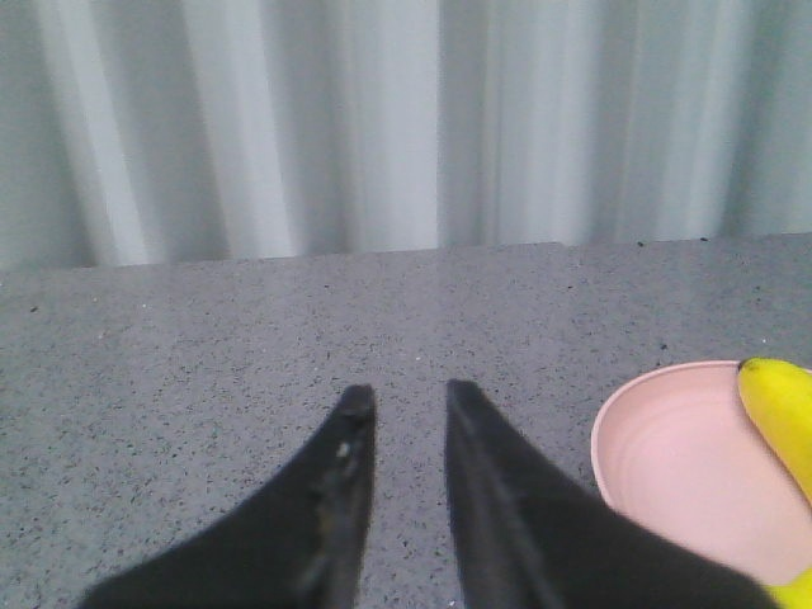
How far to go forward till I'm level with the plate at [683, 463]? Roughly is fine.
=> 19cm more.
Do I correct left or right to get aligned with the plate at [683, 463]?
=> I'm going with right.
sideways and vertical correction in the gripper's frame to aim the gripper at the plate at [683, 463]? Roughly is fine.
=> The gripper should go 15cm to the right and 14cm down.
